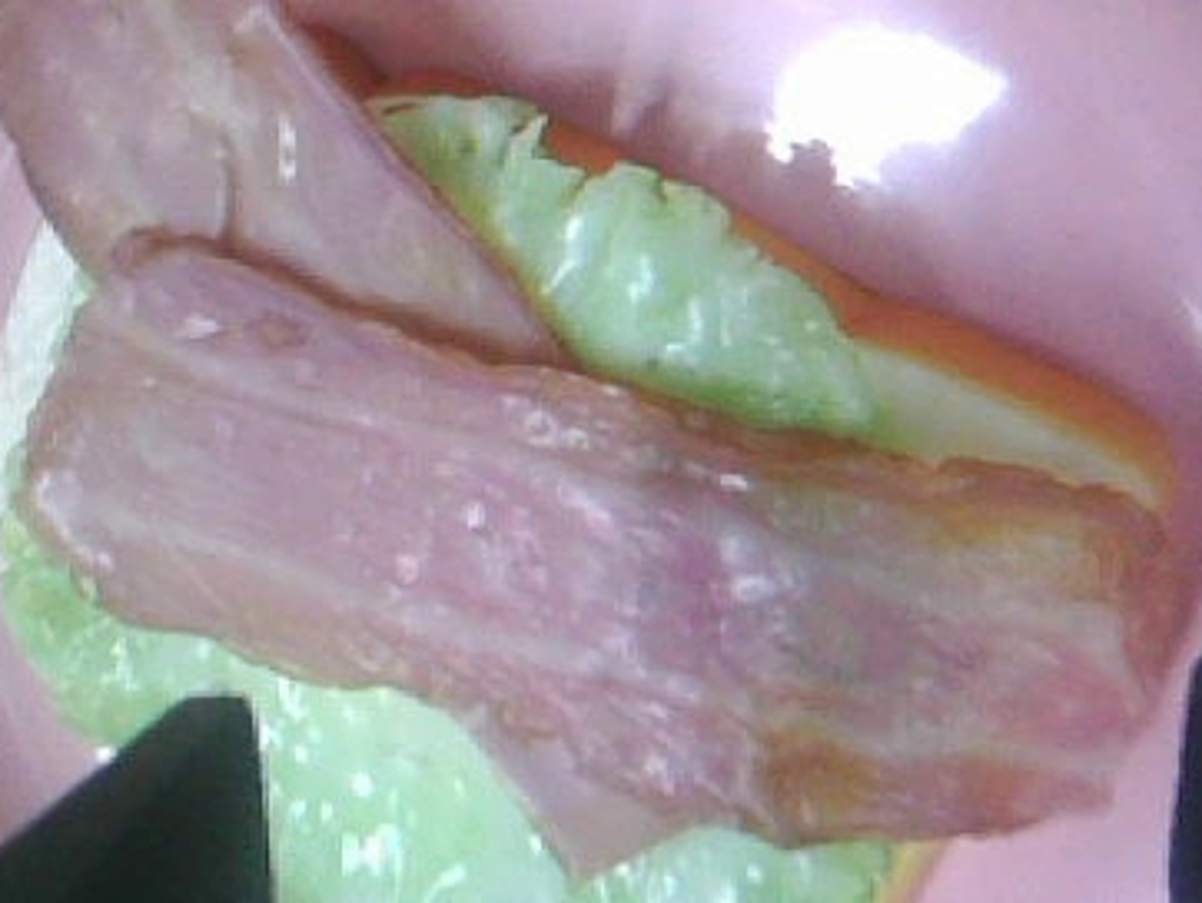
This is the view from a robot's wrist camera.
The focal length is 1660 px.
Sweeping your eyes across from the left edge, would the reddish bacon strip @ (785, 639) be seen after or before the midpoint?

After.

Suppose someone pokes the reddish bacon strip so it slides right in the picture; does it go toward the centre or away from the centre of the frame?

Away from the centre.

